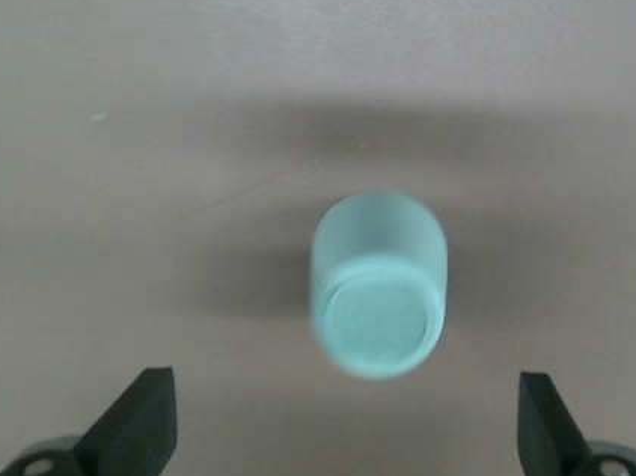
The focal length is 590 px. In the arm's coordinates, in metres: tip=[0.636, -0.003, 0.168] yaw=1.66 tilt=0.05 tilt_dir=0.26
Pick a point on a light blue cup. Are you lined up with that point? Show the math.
Light blue cup: pixel (379, 253)
Where the gripper would land: (361, 291)
Offset right in the picture ≈ 0.007 m
Offset up in the picture ≈ 0.014 m
Picture right, in the arm's axes = (cos(yaw), sin(yaw)) = (cos(1.66), sin(1.66)) = (-0.089, 0.996)
Picture up, in the arm's axes = (-sin(yaw), cos(yaw)) = (-0.996, -0.089)
Move = offset right × picture right + offset up × picture up = 0.007 × (-0.089, 0.996) + 0.014 × (-0.996, -0.089) = (-0.015, 0.006) m
Goal = tip + move = (0.636, -0.003) + (-0.015, 0.006) = (0.621, 0.003) m
Length of the move = √((-0.015)² + 0.006²) = 0.016 m
Lined up (within 0.02 m)? 0.016 < 0.02, so yes
